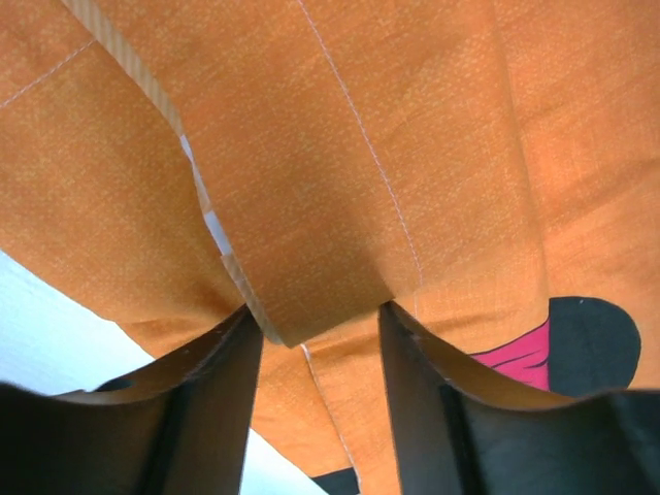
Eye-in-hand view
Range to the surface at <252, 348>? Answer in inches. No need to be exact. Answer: 5 inches
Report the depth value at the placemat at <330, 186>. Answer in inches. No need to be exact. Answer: 5 inches
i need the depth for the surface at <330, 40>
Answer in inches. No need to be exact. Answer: 4 inches
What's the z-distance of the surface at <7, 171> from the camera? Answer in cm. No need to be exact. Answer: 12 centimetres
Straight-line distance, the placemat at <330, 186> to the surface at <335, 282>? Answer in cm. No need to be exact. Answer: 3 centimetres
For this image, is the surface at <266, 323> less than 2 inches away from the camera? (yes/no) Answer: no
